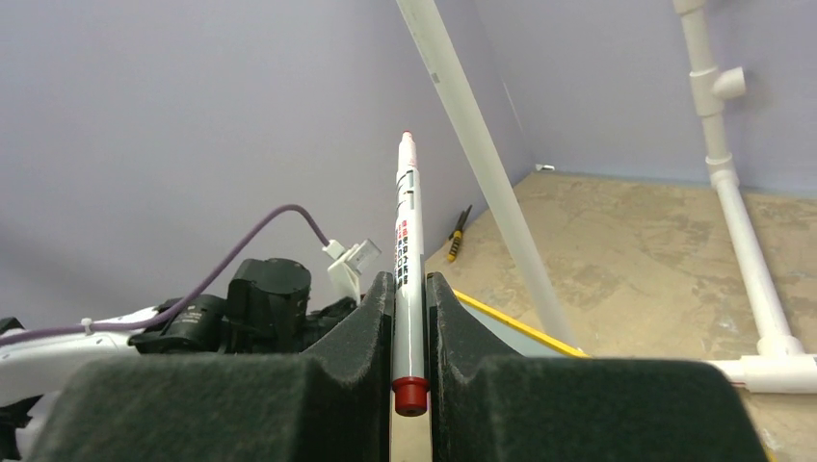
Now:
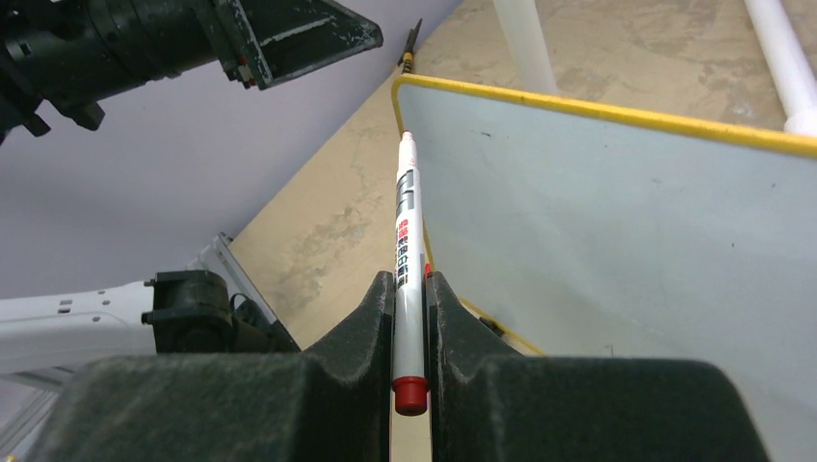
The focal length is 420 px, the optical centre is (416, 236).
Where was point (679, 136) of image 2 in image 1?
hidden
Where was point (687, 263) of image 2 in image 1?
out of view
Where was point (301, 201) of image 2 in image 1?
hidden
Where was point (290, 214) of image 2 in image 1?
hidden
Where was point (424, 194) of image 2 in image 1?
hidden
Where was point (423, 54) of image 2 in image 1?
[471, 232]
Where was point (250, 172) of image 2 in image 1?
hidden
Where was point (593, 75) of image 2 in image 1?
[607, 274]
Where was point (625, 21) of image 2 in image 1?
[636, 230]
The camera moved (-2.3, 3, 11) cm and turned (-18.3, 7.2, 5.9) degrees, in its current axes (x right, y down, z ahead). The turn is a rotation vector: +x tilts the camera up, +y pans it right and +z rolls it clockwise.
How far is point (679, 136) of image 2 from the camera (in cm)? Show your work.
Match in image 1: hidden, so can't triangulate
Depth: about 17.1 cm
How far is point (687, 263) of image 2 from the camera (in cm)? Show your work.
Match in image 1: out of view, so can't triangulate
Depth: about 19.7 cm
